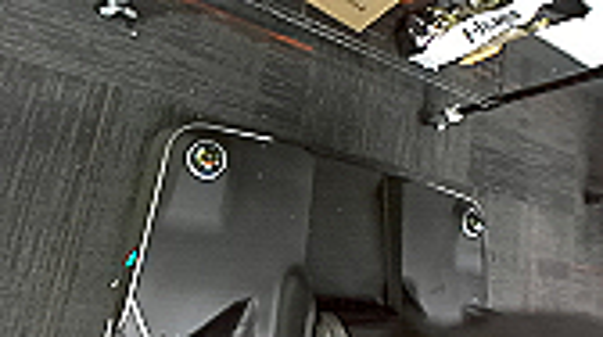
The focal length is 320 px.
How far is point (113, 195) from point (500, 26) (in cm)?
82.3

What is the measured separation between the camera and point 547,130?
1315 millimetres

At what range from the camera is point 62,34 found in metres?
0.645

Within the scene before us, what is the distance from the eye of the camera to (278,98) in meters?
0.826

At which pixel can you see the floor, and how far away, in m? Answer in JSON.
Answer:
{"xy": [80, 116], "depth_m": 0.641}

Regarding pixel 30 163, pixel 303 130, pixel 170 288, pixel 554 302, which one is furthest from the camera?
pixel 554 302

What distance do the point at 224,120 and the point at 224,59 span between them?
0.500 ft

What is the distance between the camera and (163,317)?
404 millimetres

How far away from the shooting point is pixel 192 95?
2.415 feet

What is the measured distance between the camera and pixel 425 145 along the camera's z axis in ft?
3.346

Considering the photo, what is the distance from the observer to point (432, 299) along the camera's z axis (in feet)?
1.936

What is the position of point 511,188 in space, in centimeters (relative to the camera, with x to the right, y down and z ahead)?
(78.2, 4.0, 116.9)

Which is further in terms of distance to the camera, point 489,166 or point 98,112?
point 489,166

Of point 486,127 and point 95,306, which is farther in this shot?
point 486,127

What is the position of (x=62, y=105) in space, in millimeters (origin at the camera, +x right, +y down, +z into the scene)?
(-462, -142, 630)

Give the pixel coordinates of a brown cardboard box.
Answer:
(353, 8)

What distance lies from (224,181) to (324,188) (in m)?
0.195

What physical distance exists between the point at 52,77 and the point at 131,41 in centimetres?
17.0

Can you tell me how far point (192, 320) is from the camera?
1.367 feet
